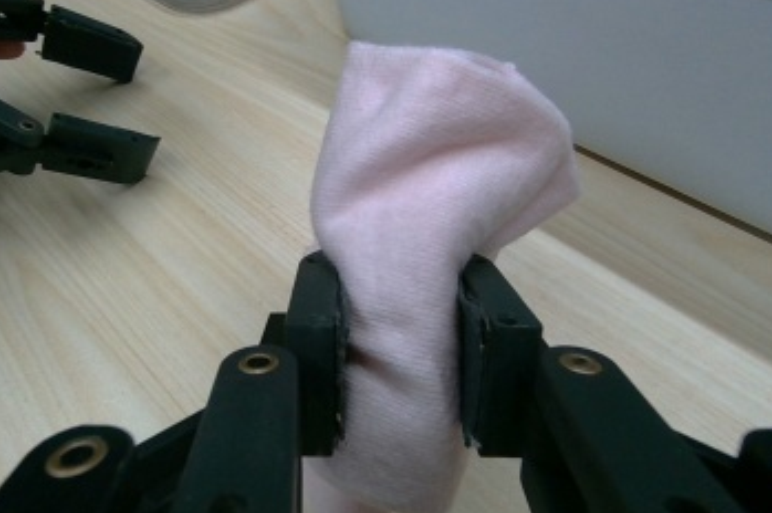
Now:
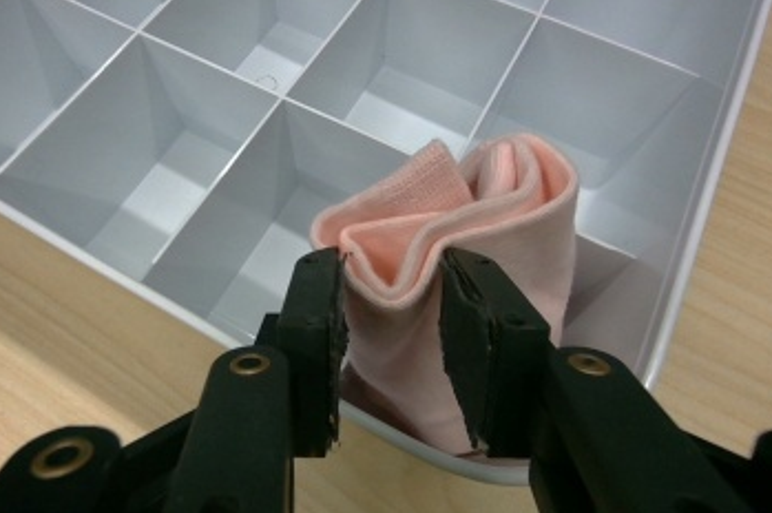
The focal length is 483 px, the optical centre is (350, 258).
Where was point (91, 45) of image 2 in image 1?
out of view
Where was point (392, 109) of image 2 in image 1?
out of view
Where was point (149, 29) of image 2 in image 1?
out of view
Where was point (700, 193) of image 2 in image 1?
out of view
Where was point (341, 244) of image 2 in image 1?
moved
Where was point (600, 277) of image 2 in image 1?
out of view
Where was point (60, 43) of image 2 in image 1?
out of view
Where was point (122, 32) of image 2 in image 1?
out of view
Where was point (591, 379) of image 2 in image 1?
on the gripper
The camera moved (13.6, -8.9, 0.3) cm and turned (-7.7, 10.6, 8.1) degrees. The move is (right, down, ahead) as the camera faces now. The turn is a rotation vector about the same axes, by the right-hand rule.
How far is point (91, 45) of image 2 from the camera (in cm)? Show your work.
Same point in image 1: out of view, so can't triangulate
Depth by eye: about 19.8 cm
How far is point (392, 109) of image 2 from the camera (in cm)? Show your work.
Same point in image 1: out of view, so can't triangulate
Depth by eye: about 23.0 cm
